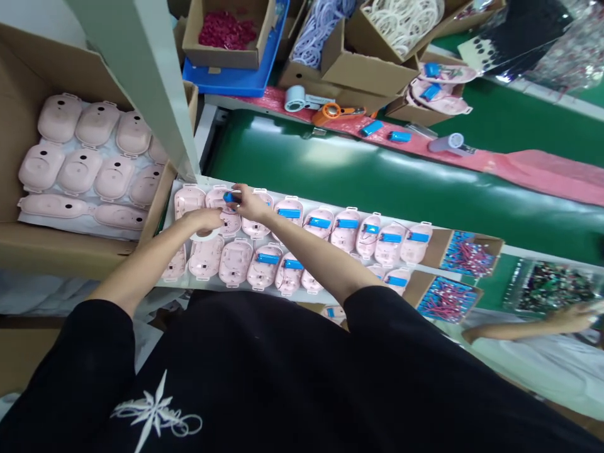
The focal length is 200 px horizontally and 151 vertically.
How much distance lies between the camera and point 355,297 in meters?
0.360

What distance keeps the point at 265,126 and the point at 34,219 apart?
0.907m

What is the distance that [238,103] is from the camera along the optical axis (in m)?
0.579

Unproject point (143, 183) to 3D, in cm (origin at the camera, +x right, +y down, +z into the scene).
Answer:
(-49.4, -18.8, 51.1)

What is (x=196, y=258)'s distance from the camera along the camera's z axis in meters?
0.532

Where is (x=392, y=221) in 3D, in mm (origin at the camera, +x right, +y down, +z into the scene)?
(279, -21, 824)

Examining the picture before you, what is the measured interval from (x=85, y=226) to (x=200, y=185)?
0.413m

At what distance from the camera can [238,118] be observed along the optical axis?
63.9cm

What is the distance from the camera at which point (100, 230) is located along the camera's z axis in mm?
455

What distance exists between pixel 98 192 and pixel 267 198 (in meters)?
0.531

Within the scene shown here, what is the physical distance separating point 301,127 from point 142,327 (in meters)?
1.394

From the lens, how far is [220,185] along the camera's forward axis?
53.4 centimetres

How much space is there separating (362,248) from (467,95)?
2.812 ft

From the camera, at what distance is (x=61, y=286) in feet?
2.005

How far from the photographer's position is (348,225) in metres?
0.751

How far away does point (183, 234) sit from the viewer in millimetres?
335

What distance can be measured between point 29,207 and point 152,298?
0.769 m

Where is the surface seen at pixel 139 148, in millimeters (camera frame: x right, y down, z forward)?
(-493, -331, 492)
